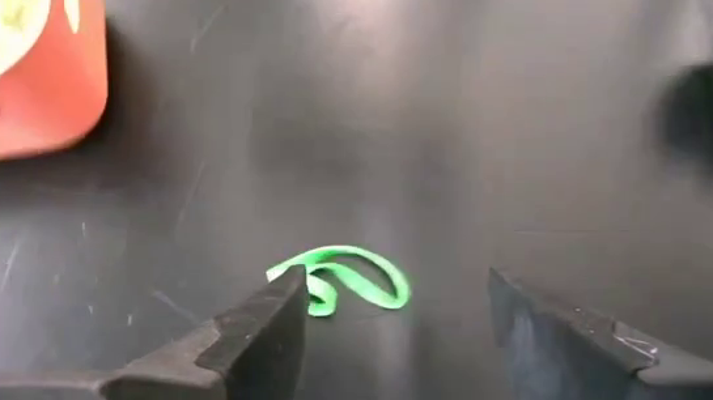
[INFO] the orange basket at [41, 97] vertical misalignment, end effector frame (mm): 42 up
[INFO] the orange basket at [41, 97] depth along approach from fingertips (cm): 5.5
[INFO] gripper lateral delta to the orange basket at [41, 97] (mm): 123 left
